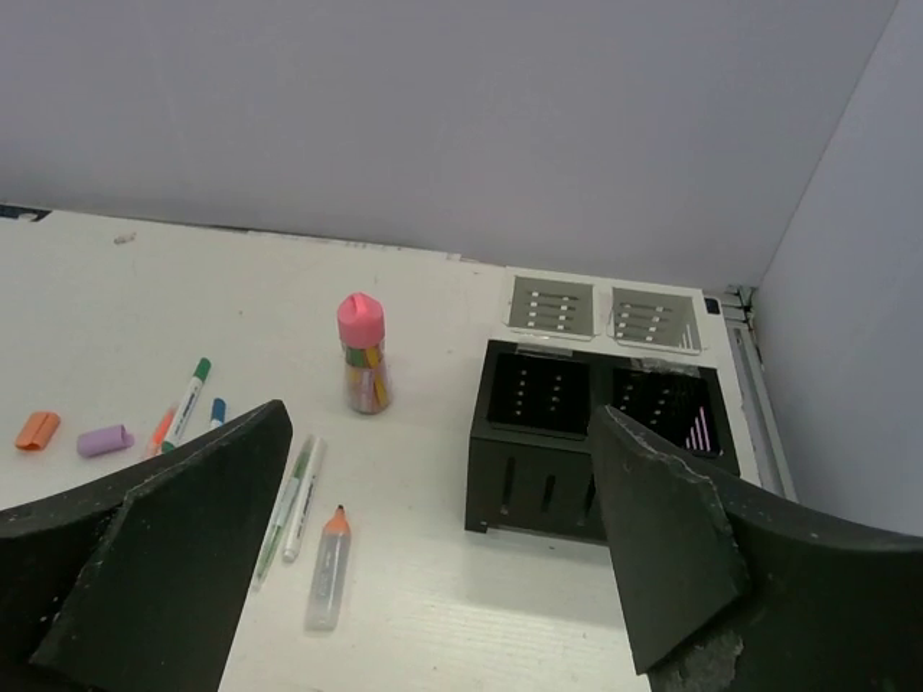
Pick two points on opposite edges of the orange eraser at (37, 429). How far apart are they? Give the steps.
Actual size ≈ 4.0 cm
Opposite edges: (26, 449), (49, 412)
Apparent size = √((49 - 26)² + (449 - 412)²) = 44 px
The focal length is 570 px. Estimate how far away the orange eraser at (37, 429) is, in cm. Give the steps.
Depth = focal length · actual size / apparent size = 570 · 4.0 / 44 = 51.8 cm
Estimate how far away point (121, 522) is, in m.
0.077
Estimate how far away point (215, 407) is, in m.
0.582
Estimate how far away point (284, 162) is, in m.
0.775
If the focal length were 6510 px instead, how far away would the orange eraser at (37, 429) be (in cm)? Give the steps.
Depth = focal length · actual size / apparent size = 6510 · 4.0 / 44 = 591.8 cm
